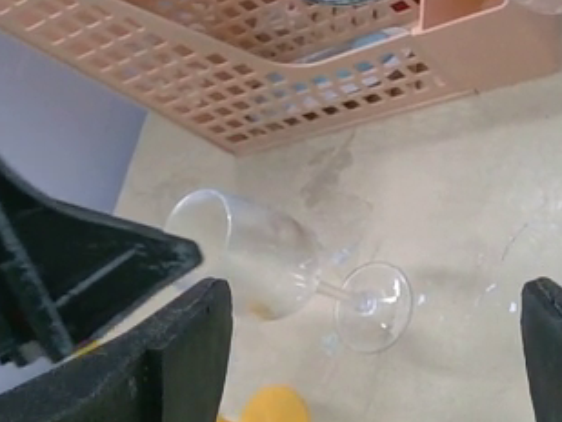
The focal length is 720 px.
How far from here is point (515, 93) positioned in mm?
508

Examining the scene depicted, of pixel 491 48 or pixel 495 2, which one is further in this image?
pixel 495 2

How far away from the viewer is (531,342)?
136 mm

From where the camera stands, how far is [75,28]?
0.519m

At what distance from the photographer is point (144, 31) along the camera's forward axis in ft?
1.685

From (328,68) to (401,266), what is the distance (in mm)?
156

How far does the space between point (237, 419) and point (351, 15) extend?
347mm

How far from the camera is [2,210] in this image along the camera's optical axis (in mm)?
305

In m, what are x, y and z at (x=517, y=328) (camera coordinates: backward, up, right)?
(-0.450, -0.077, 0.154)

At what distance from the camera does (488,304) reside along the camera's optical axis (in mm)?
470

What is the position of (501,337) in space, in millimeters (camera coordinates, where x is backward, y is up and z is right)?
(-455, -83, 145)

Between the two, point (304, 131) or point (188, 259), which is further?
point (304, 131)

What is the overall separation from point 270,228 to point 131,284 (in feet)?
0.321

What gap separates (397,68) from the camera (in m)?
0.517

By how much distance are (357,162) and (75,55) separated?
9.04 inches

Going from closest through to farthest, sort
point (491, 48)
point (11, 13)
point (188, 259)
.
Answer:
point (188, 259), point (491, 48), point (11, 13)

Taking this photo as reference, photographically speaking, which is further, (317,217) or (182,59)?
(317,217)

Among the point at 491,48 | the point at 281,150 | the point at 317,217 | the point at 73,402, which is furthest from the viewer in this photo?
the point at 281,150

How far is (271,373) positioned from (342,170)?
17.6 cm

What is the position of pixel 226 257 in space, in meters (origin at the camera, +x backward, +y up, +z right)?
(-0.398, -0.025, -0.029)

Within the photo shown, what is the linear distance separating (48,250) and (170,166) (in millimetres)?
444

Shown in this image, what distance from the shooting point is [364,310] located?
1.760 ft

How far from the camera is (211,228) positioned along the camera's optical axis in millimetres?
406
